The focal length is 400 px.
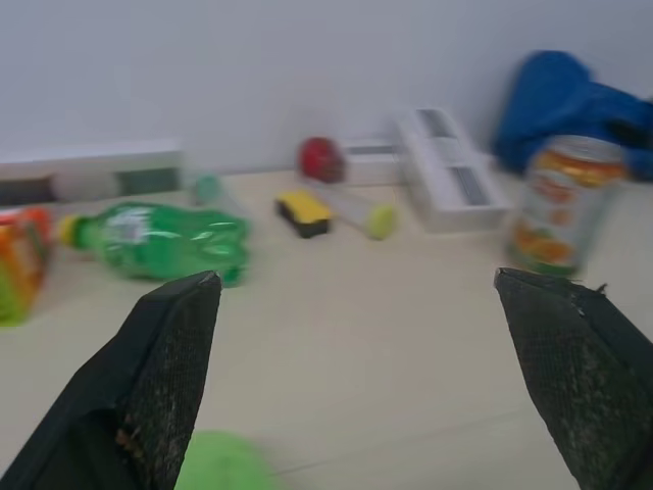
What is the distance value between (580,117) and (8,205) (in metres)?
0.630

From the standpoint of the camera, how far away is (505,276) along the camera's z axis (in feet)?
0.329

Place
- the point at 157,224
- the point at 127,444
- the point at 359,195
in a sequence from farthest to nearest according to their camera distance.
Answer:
the point at 359,195, the point at 157,224, the point at 127,444

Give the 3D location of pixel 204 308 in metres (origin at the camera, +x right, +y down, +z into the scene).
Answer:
(-0.027, 0.014, 0.089)

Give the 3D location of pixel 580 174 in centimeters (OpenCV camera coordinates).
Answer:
(18.8, -5.4, 29.5)

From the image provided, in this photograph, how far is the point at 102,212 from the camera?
0.325 m

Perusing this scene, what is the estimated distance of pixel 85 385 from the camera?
0.059m

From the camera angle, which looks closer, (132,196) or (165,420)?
(165,420)

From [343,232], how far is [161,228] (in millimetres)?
179

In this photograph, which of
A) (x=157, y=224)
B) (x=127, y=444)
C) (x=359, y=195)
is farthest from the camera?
(x=359, y=195)

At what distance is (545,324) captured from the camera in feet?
0.263

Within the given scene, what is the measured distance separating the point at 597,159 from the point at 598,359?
0.289 m

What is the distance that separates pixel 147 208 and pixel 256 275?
0.344ft

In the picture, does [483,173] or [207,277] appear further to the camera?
[483,173]

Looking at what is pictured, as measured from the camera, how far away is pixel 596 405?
6.6 cm

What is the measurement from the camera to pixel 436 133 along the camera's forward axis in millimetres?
484

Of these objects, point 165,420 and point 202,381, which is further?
point 202,381

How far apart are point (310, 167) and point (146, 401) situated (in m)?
0.439

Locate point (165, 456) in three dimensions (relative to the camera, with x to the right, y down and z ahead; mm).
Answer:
(-27, 36, 67)

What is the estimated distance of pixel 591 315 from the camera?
0.226 feet

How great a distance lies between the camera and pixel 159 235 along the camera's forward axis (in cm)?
31.0

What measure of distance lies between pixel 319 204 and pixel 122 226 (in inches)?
7.41

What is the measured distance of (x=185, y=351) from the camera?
7.6 centimetres
